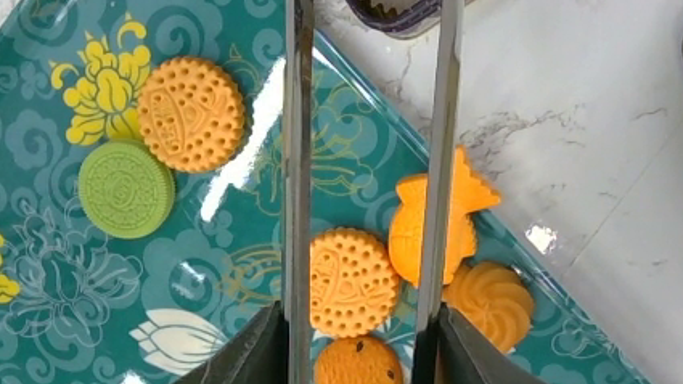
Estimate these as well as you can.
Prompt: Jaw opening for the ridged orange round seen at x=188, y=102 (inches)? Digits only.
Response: 1.9

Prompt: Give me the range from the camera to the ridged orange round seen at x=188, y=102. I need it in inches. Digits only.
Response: 10.4

